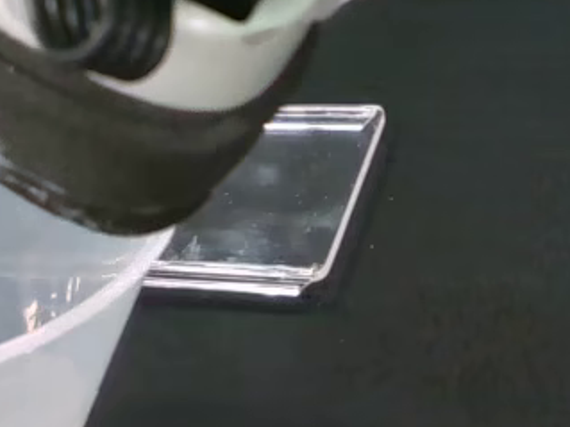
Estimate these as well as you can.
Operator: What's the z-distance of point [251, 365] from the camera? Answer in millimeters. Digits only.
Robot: 365
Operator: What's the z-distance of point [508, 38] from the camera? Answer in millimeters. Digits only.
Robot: 465
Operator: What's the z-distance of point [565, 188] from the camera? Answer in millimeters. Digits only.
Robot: 391
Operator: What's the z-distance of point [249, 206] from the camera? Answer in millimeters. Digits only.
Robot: 419
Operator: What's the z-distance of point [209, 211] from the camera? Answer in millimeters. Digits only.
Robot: 422
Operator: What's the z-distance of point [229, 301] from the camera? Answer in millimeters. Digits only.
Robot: 390
